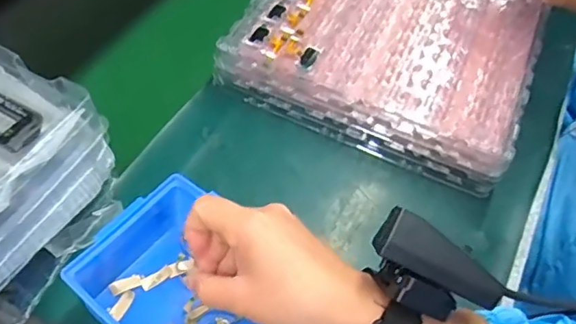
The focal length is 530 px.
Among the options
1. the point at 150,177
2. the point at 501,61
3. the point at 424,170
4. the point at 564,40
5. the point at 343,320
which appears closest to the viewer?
the point at 343,320

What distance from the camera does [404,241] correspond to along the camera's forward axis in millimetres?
294

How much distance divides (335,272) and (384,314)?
0.118 feet

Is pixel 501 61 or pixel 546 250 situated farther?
pixel 546 250

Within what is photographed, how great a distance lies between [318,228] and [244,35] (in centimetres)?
22.0

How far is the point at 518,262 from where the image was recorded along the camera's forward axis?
1.610ft

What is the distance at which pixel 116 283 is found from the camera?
0.422 meters

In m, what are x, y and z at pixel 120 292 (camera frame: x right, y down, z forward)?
(-0.138, 0.107, 0.418)

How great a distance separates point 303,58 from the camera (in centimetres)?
56.2

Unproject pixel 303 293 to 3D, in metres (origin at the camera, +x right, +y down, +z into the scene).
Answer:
(0.008, 0.075, 0.300)

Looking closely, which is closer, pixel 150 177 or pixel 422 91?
pixel 150 177

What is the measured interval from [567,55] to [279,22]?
0.355 m

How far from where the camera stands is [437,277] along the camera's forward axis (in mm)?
290

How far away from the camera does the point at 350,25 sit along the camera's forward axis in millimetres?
609

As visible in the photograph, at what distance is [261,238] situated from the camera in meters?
0.310

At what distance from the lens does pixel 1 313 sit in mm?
357

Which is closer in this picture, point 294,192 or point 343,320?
point 343,320

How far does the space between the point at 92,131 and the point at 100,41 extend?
0.264m

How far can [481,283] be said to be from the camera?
0.290 metres

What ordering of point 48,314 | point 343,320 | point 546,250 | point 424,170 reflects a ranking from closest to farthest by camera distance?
point 343,320 < point 48,314 < point 424,170 < point 546,250

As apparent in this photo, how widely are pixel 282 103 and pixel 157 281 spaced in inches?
9.05

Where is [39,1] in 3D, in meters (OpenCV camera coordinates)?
(-0.325, -0.209, 0.682)

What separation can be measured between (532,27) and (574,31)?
111 mm
